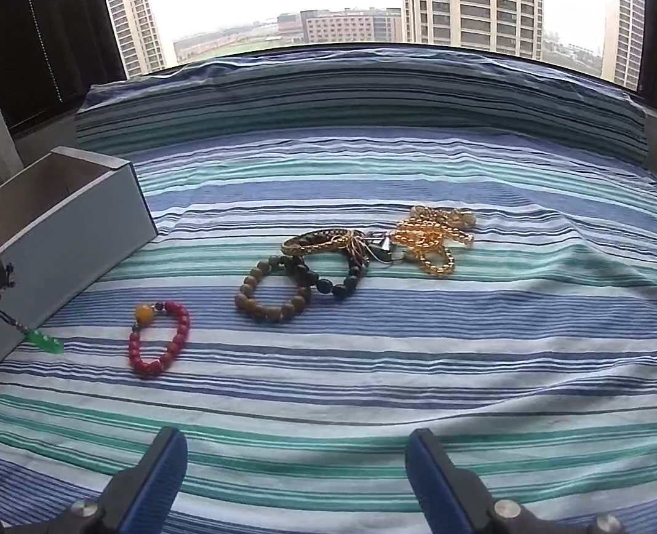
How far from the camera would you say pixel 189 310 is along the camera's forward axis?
31.7cm

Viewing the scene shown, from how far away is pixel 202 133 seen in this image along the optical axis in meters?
0.665

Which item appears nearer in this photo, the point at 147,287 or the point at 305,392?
the point at 305,392

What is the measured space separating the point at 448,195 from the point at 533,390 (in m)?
0.266

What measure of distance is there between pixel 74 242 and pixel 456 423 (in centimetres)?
38.4

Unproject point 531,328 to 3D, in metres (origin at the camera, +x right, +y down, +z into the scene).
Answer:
(0.168, 0.044, 0.278)

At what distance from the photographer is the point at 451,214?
39.5 centimetres

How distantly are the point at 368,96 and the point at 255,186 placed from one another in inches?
11.52

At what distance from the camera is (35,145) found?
699 mm

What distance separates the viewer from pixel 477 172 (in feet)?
1.569

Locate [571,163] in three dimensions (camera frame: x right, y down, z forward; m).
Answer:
(0.406, -0.190, 0.525)

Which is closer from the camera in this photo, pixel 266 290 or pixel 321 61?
pixel 266 290

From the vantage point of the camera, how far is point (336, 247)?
13.96 inches

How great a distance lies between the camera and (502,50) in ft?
2.176

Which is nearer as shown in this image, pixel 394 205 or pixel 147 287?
pixel 147 287

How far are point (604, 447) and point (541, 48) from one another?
0.815 meters

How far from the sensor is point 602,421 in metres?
0.206
